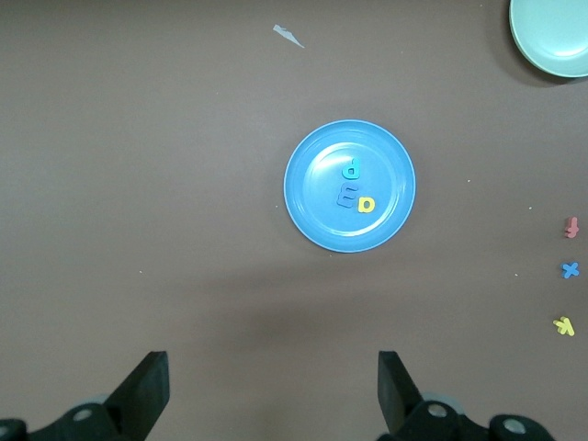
Relative to the jaws, the side-to-side position of the blue plate seen at (350, 181) is 92 mm right.
Depth-wise, along the approach, the blue plate seen at (350, 181) lies in front of the fingers by 393 mm.
